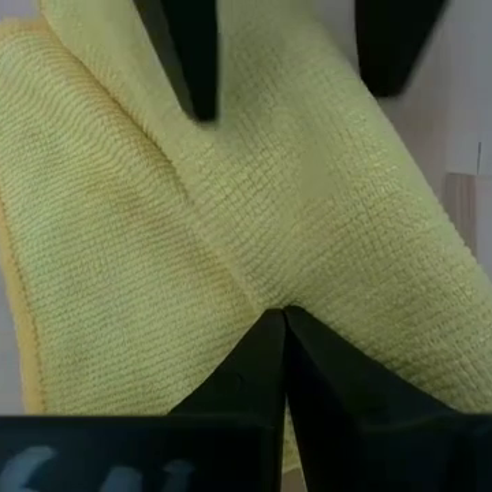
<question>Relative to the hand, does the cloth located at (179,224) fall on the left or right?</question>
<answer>Hmm, left.</answer>
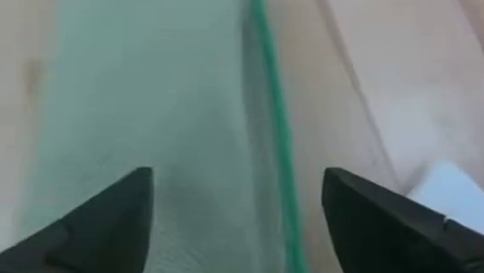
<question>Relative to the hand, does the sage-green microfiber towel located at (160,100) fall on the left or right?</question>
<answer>Hmm, left.</answer>
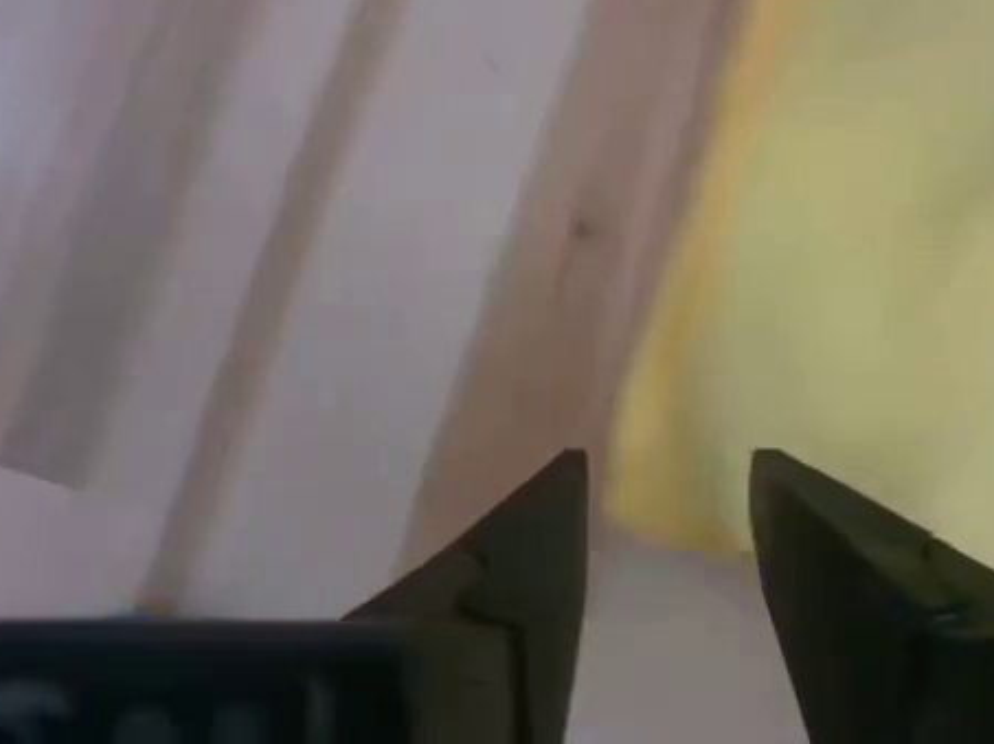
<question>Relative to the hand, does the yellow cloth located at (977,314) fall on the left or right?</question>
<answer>Hmm, right.</answer>
